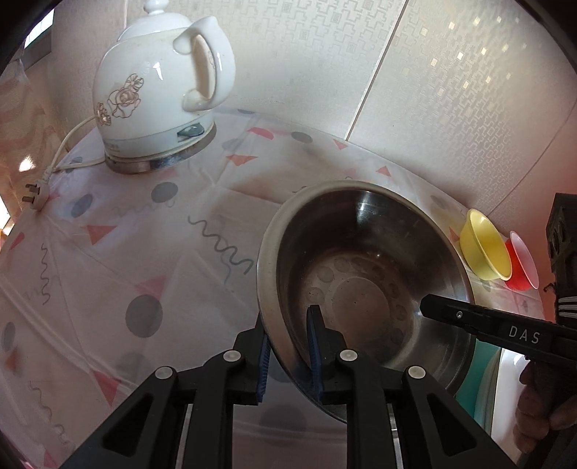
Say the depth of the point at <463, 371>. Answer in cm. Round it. 10
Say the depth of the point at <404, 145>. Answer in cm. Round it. 31
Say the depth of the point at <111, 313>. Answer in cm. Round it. 12
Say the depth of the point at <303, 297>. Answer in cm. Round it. 15
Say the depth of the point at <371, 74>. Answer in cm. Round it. 24
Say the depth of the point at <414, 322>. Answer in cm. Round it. 16
